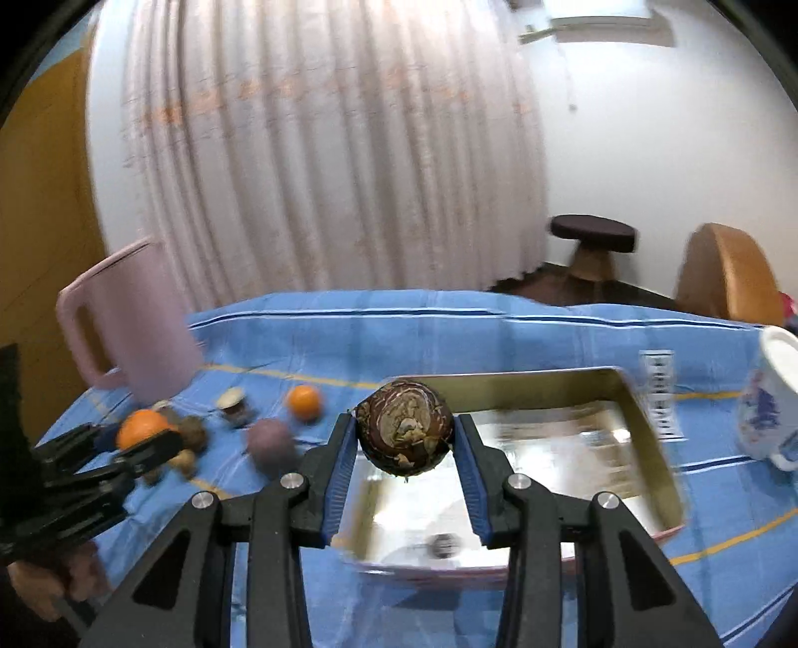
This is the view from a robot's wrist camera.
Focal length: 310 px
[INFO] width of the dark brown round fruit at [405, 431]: 1.4 in
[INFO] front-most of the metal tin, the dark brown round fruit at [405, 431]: the dark brown round fruit
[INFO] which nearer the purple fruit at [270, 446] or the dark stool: the purple fruit
